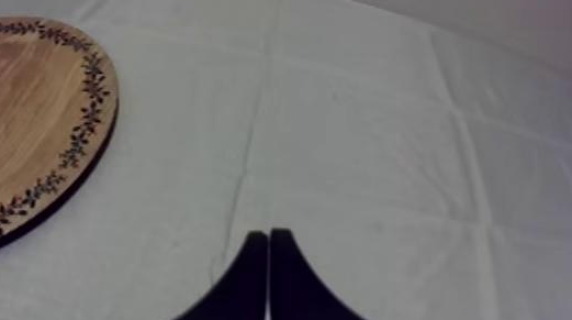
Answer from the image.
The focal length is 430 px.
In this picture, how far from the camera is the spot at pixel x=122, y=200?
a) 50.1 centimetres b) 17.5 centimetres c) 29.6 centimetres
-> c
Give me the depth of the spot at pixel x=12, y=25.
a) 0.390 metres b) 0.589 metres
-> a
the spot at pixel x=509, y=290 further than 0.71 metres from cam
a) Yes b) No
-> b
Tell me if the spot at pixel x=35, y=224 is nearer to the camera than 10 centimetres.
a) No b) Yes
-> a
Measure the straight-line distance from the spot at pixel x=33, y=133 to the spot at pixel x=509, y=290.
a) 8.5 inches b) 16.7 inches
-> b
